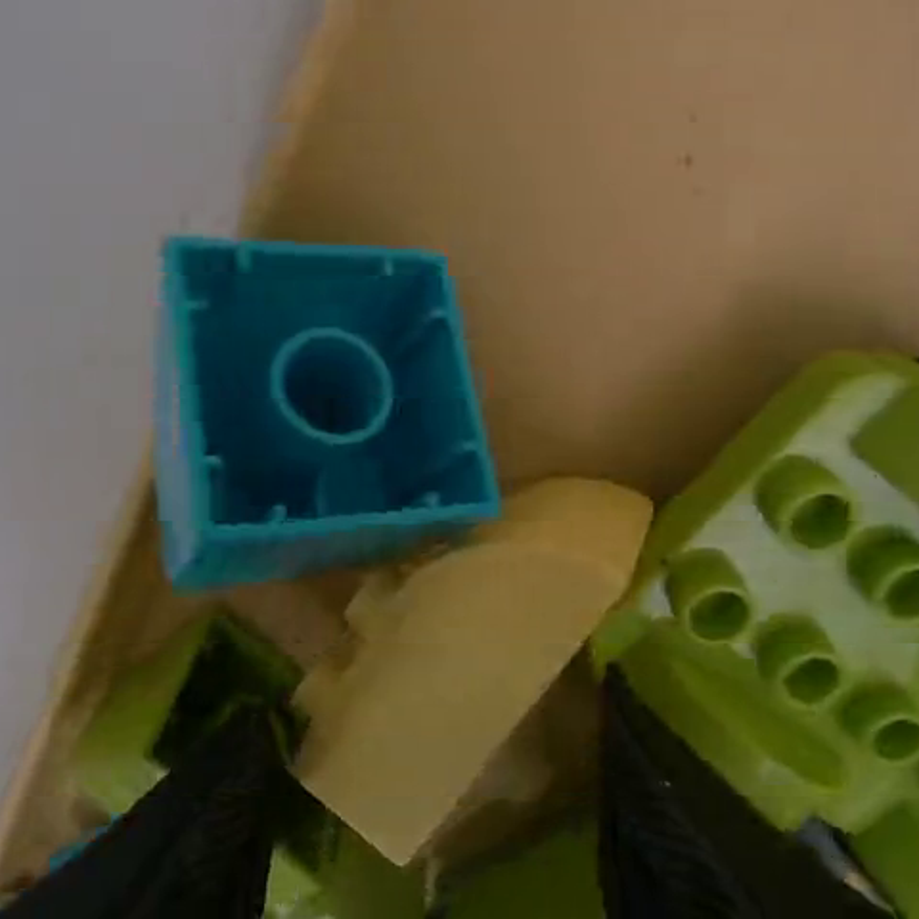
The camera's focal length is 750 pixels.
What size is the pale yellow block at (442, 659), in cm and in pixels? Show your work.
Actual span ≈ 5.2 cm
Endpoints: (336, 811), (571, 478)
Span in pixels = sqrt((571 - 336)^2 + (811 - 478)^2) = 408 px
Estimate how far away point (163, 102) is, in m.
0.097
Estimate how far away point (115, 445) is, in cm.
11.7
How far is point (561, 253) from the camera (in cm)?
9.9
